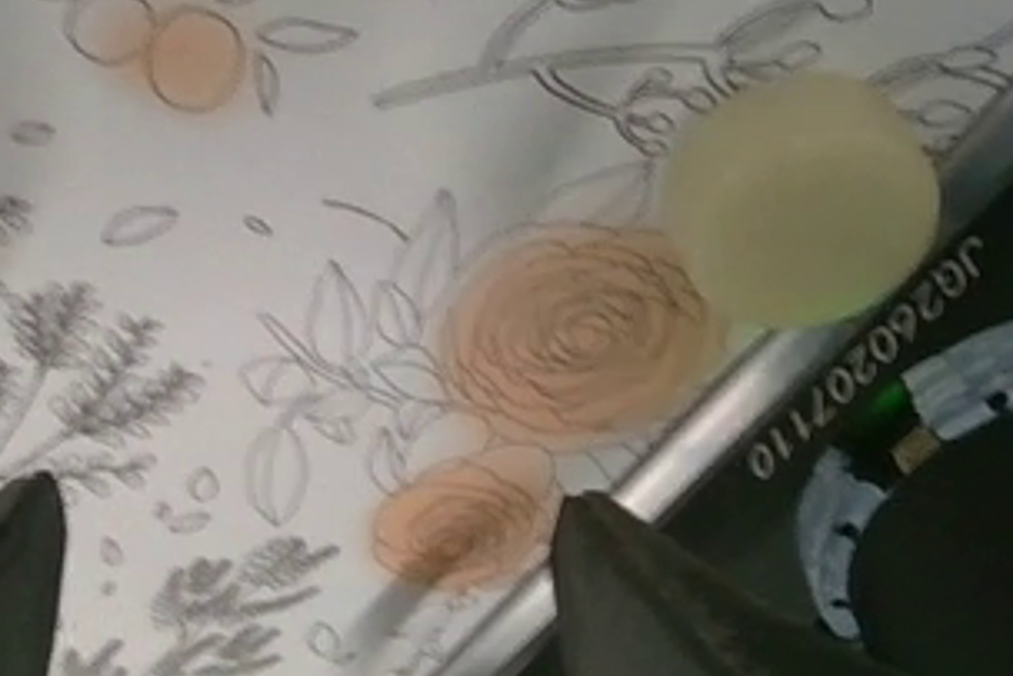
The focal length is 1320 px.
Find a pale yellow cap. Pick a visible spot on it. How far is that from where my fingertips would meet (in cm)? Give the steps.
Where the fingertips would meet: pixel (304, 510), depth ≈ 14.9 cm
Pale yellow cap: pixel (798, 198), depth ≈ 14.9 cm
Forward = object depth − fingertip depth = 14.9 − 14.9 = 0.0 cm
Right of the fingertips ≈ 5.6 cm
Down from the fingertips ≈ -3.5 cm
Straight-line distance = √(forward² + right² + down²) = √(0.0² + 5.6² + (-3.5)²) = 6.6 cm
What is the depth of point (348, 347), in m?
0.178
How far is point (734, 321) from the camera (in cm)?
17.6
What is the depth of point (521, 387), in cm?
18.3
